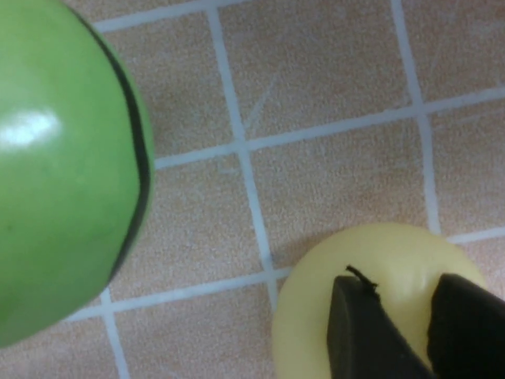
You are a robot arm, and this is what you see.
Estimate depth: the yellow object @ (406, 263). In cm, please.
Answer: 11.2
